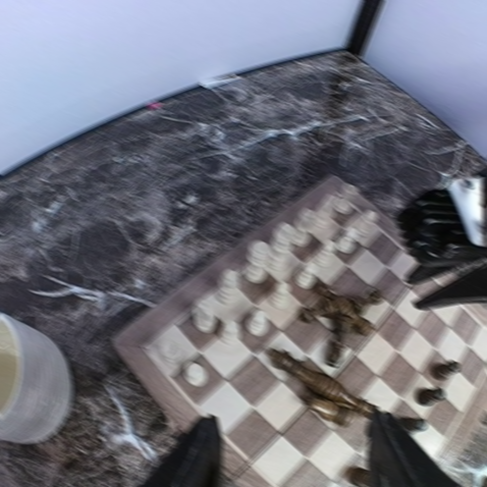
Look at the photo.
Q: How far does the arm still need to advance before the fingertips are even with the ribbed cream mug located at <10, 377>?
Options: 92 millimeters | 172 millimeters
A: 92 millimeters
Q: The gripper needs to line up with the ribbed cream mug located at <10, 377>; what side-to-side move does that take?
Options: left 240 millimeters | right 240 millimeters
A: left 240 millimeters
